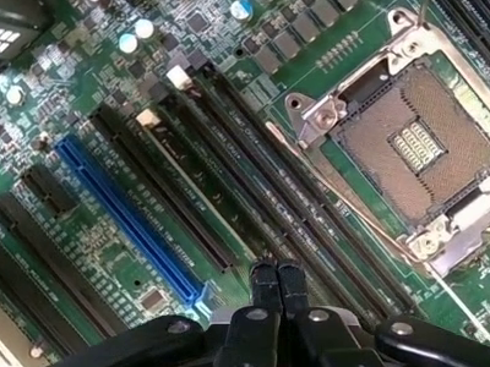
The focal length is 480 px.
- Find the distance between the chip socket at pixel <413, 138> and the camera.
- 20.6 cm.
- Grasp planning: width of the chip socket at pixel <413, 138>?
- 4.9 cm.
